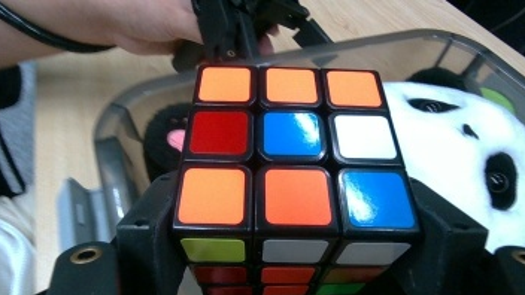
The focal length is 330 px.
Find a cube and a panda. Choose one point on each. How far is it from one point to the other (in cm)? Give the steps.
Cube: at (291, 170), depth ≈ 7.6 cm
Panda: at (475, 149), depth ≈ 15.2 cm
Gap in the image plane ≈ 9.7 cm
Depth gap = 15.2 − 7.6 = 7.6 cm
Total distance = √(gap in the image plane² + depth gap²) = √(9.7² + 7.6²) = 12.3 cm
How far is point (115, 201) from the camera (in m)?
0.133
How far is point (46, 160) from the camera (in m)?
0.290
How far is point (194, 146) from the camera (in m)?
0.080
